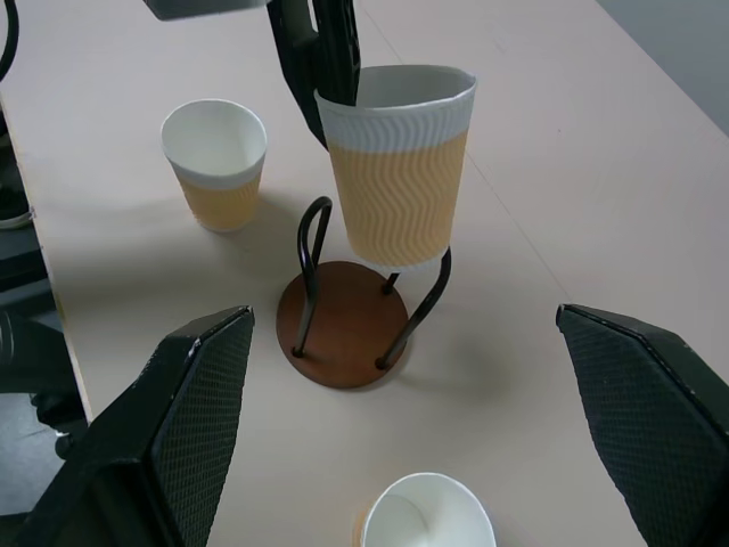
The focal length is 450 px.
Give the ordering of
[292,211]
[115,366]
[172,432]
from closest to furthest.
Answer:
[172,432] → [115,366] → [292,211]

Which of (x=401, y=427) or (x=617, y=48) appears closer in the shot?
(x=401, y=427)

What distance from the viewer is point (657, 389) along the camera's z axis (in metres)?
0.07

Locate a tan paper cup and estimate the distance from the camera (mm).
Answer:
[396, 181], 201 mm

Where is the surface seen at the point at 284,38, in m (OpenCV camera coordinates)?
(-0.031, -0.100, 0.190)

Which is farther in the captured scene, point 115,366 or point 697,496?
point 115,366

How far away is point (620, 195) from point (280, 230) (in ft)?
1.24

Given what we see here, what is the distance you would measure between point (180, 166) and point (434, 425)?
0.855 feet

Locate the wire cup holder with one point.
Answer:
(343, 308)

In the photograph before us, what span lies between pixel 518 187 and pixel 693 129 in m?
0.32

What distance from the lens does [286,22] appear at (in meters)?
0.18

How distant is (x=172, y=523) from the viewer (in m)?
0.06

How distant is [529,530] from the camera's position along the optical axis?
12.53 inches

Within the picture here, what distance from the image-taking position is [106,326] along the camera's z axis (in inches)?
12.63

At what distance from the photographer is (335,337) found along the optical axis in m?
0.35

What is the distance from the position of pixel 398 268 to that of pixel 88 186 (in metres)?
0.28

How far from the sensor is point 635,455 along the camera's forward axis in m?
0.07

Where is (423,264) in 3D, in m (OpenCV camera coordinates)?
(0.035, -0.005, 0.242)

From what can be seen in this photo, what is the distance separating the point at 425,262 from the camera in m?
0.24
